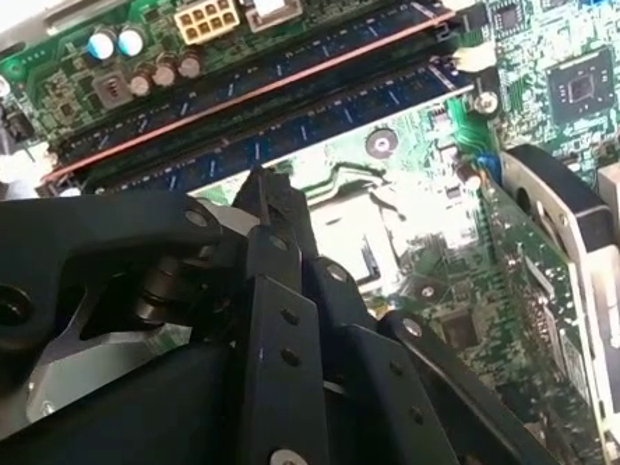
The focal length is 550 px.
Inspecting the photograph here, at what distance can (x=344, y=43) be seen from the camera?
0.17 meters

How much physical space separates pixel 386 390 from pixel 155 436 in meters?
0.04

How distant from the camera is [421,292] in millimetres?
250

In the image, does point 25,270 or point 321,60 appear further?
point 321,60

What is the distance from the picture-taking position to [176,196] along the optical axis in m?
0.11

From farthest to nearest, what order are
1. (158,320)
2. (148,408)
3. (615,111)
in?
(615,111)
(158,320)
(148,408)

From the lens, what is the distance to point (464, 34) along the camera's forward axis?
181 mm

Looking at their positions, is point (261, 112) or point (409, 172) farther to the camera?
point (409, 172)

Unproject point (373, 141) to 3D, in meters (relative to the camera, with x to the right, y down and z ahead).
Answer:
(0.023, -0.034, 0.208)

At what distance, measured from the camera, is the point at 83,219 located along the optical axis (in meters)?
0.09

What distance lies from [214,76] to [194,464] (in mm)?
143

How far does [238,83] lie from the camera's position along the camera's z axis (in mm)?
170

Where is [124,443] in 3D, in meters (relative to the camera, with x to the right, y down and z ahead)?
(-0.021, 0.024, 0.062)

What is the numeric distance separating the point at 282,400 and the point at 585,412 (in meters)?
0.17

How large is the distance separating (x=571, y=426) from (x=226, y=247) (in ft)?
0.60

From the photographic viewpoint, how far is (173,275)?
10.5 cm

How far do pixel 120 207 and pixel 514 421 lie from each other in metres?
0.08

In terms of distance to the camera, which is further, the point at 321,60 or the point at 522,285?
the point at 522,285

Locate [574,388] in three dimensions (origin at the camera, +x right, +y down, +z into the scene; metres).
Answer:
(0.093, 0.055, 0.204)

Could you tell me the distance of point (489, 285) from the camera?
0.825ft

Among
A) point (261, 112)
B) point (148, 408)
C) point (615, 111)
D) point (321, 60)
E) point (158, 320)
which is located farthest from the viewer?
point (615, 111)

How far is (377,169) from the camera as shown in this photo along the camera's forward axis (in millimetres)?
215

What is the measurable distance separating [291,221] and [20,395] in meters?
0.08
